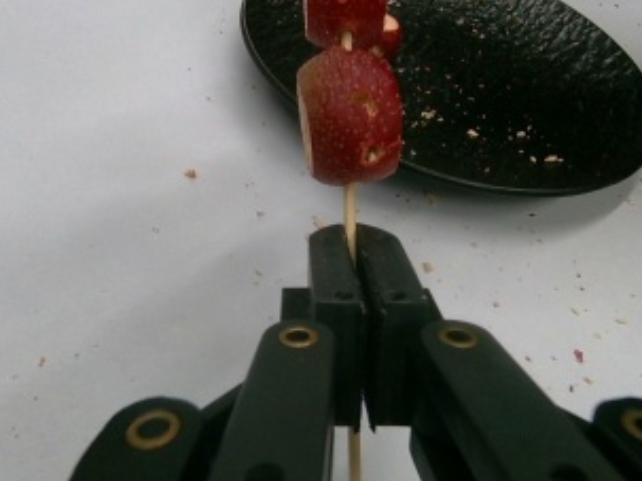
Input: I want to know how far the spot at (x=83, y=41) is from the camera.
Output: It's 21.5 centimeters away.
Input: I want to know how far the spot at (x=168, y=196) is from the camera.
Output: It's 16.9 centimeters away.
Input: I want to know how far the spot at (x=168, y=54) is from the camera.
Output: It's 22.1 centimeters away.
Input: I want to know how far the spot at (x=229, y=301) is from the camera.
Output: It's 14.9 centimeters away.
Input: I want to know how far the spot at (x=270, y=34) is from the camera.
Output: It's 21.1 centimeters away.
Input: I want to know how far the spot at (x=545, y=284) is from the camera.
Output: It's 17.7 centimeters away.
